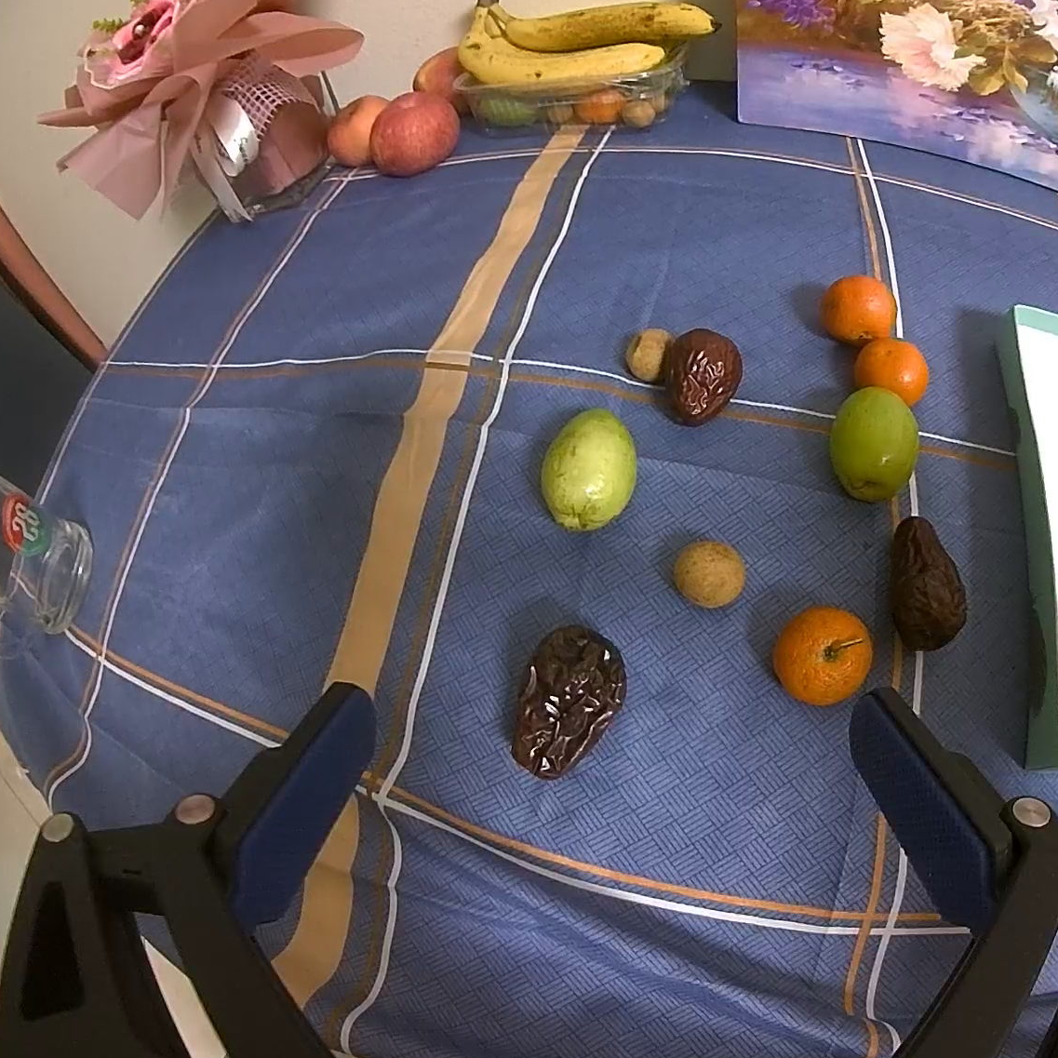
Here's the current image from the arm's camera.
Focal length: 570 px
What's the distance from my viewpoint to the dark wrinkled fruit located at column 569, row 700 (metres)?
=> 0.189 metres.
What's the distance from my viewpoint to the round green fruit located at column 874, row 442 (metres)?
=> 0.207 metres.
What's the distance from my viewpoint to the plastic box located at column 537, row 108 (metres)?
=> 0.380 metres.
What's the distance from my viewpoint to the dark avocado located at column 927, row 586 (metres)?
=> 0.184 metres.
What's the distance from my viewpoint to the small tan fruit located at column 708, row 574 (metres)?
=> 0.207 metres.
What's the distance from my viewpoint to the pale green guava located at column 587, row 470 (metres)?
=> 0.217 metres.
